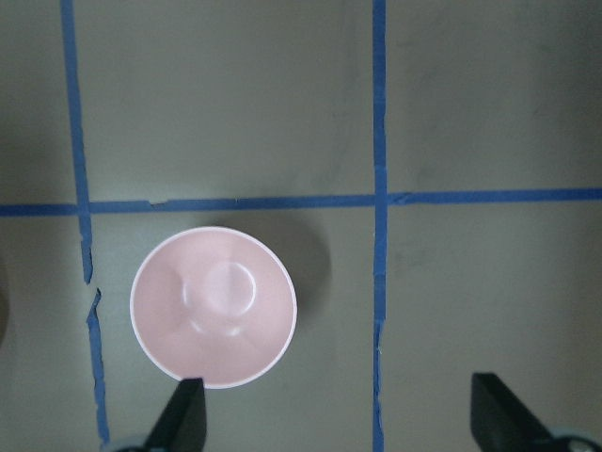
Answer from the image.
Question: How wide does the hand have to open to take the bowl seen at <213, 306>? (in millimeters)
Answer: 118 mm

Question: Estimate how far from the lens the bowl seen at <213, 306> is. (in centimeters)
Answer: 36.1 cm

